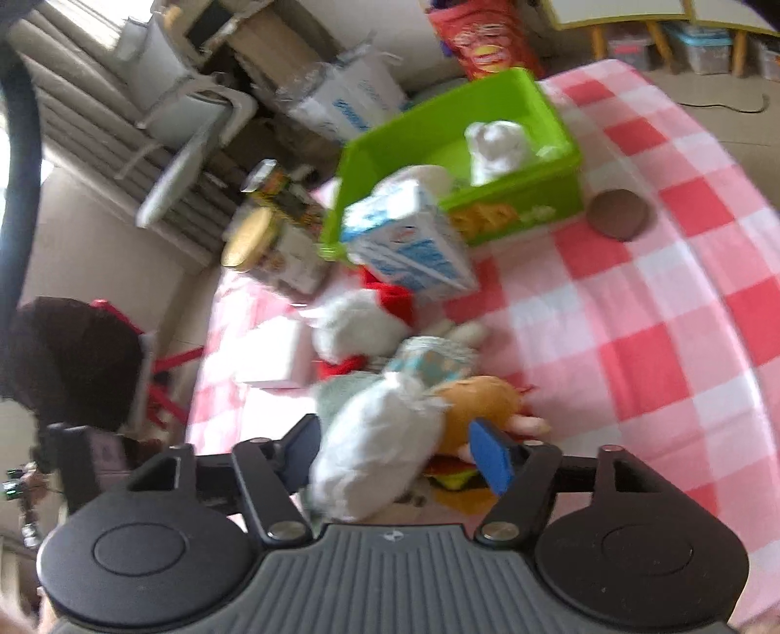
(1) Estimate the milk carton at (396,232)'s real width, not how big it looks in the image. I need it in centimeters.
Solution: 7.1
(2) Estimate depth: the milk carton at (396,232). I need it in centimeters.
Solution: 24.3
